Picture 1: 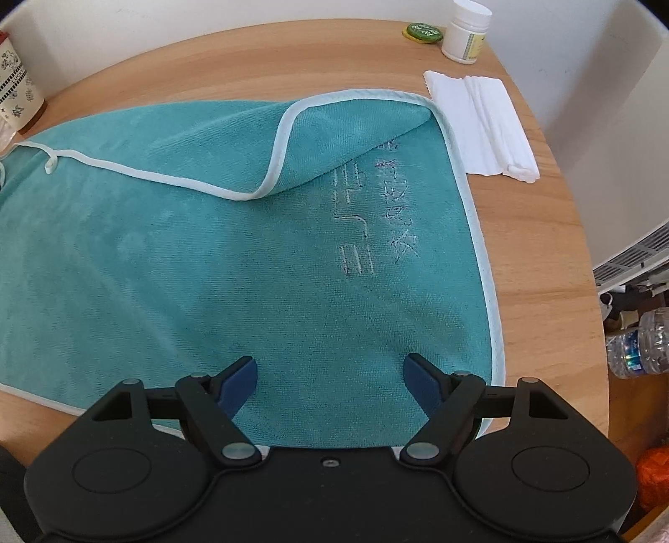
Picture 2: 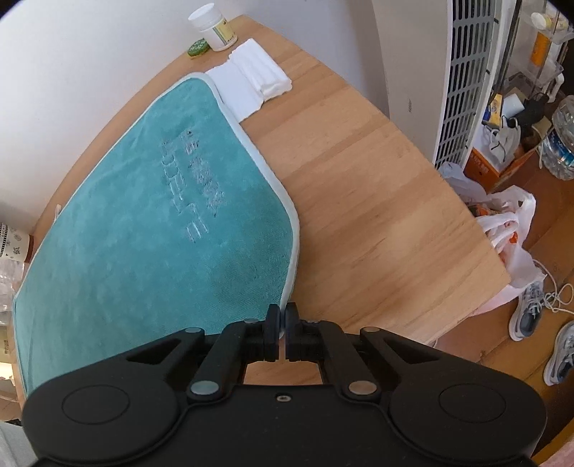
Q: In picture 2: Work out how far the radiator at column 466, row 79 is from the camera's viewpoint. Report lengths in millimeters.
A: 257
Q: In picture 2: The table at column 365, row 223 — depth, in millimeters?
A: 162
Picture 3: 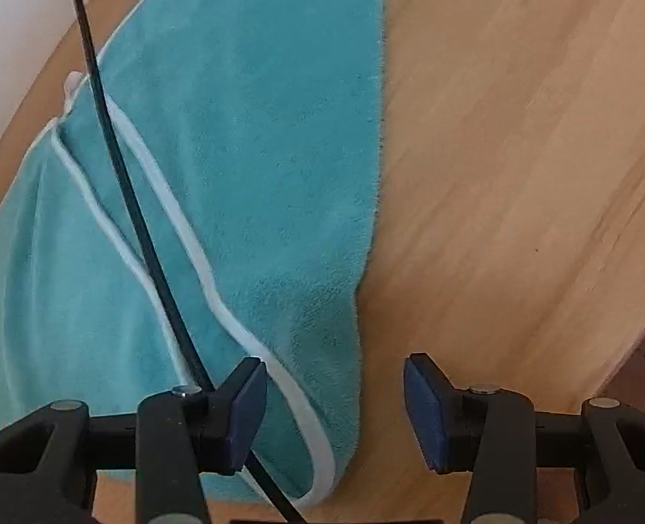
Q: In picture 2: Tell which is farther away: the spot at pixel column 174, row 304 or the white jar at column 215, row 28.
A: white jar at column 215, row 28
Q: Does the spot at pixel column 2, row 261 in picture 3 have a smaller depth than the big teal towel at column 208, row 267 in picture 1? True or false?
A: false
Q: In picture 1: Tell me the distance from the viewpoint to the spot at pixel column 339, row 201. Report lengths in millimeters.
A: 185
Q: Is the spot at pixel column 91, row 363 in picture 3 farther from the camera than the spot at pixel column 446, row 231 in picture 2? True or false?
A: true
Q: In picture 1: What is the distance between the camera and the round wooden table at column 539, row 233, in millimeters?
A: 180
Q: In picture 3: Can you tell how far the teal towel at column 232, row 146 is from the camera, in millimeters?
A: 230
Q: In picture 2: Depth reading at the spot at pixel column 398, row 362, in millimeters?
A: 66
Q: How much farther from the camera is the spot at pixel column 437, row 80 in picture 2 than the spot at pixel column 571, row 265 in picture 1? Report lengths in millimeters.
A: 85
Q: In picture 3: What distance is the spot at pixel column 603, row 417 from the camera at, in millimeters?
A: 83
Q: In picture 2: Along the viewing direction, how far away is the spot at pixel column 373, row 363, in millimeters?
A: 76
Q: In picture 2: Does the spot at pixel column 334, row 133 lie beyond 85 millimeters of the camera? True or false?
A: true
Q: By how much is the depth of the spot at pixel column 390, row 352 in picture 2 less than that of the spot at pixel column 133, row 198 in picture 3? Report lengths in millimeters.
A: 185
